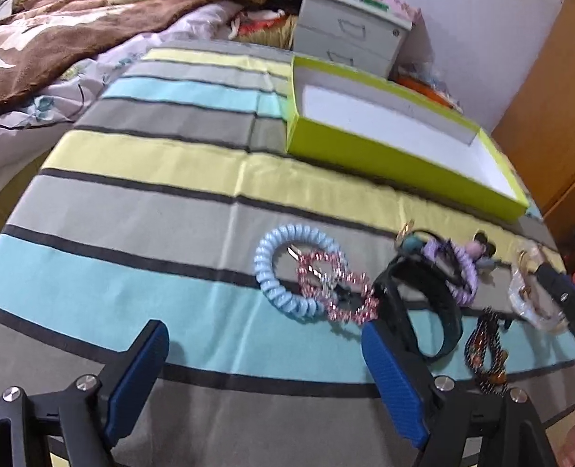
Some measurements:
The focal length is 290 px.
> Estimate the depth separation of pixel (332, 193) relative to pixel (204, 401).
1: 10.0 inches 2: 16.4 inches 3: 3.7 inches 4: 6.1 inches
3
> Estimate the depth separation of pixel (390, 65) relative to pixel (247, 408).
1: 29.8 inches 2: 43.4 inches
1
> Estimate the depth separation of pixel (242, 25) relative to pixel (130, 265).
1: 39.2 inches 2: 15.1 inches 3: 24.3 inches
3
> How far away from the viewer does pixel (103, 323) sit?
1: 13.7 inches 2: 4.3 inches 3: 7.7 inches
2
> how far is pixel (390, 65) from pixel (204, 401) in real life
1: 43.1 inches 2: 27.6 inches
1
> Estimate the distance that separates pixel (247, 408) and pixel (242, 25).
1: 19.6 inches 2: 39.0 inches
2
